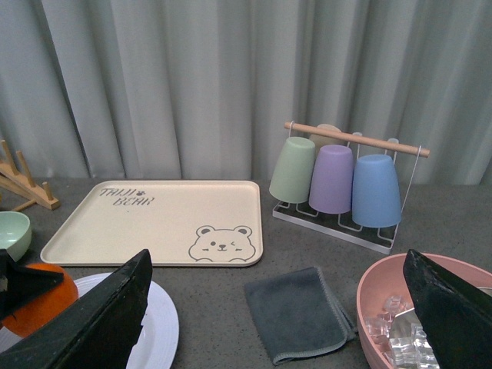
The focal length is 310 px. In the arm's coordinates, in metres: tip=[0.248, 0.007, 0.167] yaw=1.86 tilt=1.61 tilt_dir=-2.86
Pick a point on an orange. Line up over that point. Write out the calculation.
Orange: pixel (34, 314)
Where the gripper would land: below the picture
Gap right in the picture ≈ -0.216 m
Gap up in the picture ≈ 0.125 m
Picture right, in the arm's axes = (cos(yaw), sin(yaw)) = (cos(1.86), sin(1.86)) = (-0.285, 0.958)
Picture up, in the arm's axes = (-sin(yaw), cos(yaw)) = (-0.958, -0.285)
Move = gap right × picture right + gap up × picture up = -0.216 × (-0.285, 0.958) + 0.125 × (-0.958, -0.285) = (-0.058, -0.243) m
Target = tip + move = (0.248, 0.007) + (-0.058, -0.243) = (0.190, -0.236) m
Length of the move = √((-0.058)² + (-0.243)²) = 0.250 m
Lined up before the move (within 0.02 m)? 0.250 ≥ 0.02, so no
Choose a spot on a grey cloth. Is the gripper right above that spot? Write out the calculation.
Grey cloth: pixel (301, 320)
Where the gripper would land: below the picture
Gap right in the picture ≈ 0.061 m
Gap up in the picture ≈ 0.202 m
Picture right, in the arm's axes = (cos(yaw), sin(yaw)) = (cos(1.86), sin(1.86)) = (-0.285, 0.958)
Picture up, in the arm's axes = (-sin(yaw), cos(yaw)) = (-0.958, -0.285)
Move = gap right × picture right + gap up × picture up = 0.061 × (-0.285, 0.958) + 0.202 × (-0.958, -0.285) = (-0.211, 0.001) m
Target = tip + move = (0.248, 0.007) + (-0.211, 0.001) = (0.037, 0.008) m
Length of the move = √((-0.211)² + 0.001²) = 0.211 m
Lined up (within 0.02 m)? 0.211 ≥ 0.02, so no
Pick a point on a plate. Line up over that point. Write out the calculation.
Plate: pixel (154, 350)
Where the gripper would land: below the picture
Gap right in the picture ≈ -0.121 m
Gap up in the picture ≈ 0.151 m
Picture right, in the arm's axes = (cos(yaw), sin(yaw)) = (cos(1.86), sin(1.86)) = (-0.285, 0.958)
Picture up, in the arm's axes = (-sin(yaw), cos(yaw)) = (-0.958, -0.285)
Move = gap right × picture right + gap up × picture up = -0.121 × (-0.285, 0.958) + 0.151 × (-0.958, -0.285) = (-0.110, -0.159) m
Target = tip + move = (0.248, 0.007) + (-0.110, -0.159) = (0.138, -0.152) m
Length of the move = √((-0.110)² + (-0.159)²) = 0.193 m
Lined up before the move (within 0.02 m)? 0.193 ≥ 0.02, so no
